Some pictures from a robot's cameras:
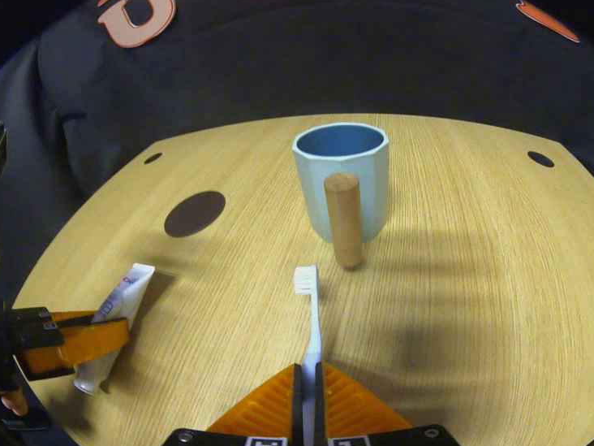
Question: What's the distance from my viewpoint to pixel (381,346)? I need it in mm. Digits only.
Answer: 149

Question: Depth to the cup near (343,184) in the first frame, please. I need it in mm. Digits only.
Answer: 142

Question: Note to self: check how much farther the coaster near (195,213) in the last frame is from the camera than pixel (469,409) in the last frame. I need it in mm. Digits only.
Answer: 217

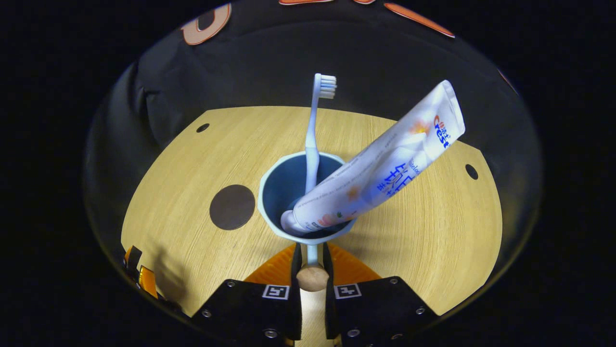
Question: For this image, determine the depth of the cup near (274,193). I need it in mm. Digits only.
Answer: 146

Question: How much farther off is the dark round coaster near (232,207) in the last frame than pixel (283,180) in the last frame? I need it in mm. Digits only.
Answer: 56

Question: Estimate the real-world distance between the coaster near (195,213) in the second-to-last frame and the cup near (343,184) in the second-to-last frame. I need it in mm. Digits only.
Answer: 230

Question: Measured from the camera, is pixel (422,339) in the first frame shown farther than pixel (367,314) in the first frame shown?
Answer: no

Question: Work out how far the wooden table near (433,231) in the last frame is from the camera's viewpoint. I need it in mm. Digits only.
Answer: 158

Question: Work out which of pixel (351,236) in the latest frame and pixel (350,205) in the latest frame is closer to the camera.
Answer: pixel (350,205) in the latest frame

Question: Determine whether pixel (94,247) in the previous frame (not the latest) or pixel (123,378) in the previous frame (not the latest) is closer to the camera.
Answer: pixel (123,378) in the previous frame (not the latest)

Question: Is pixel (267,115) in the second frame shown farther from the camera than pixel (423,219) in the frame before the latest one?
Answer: yes

